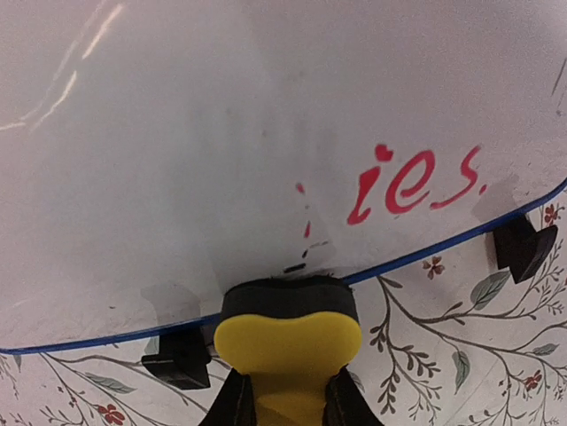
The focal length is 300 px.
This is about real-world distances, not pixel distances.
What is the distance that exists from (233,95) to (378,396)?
0.139 meters

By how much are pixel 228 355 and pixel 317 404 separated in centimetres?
3.2

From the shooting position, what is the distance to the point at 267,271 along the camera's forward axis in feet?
0.274

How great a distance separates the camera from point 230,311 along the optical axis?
73 millimetres

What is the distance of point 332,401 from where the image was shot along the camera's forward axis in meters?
0.073

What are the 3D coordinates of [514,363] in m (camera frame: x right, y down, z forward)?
(0.132, 0.087, 0.124)

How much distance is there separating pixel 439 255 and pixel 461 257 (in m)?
0.013

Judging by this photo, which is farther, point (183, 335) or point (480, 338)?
point (480, 338)

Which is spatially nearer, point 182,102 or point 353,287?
point 182,102

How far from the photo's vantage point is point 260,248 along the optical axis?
0.251ft

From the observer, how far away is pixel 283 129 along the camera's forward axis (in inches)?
2.54

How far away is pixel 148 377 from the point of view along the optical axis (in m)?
0.117

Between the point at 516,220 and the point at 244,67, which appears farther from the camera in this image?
the point at 516,220

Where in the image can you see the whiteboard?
[221,160]

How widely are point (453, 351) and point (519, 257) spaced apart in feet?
0.184

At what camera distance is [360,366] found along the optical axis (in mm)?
120

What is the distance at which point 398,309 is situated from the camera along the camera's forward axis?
12.1 centimetres

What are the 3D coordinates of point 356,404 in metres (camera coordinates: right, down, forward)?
(0.019, 0.050, 0.066)
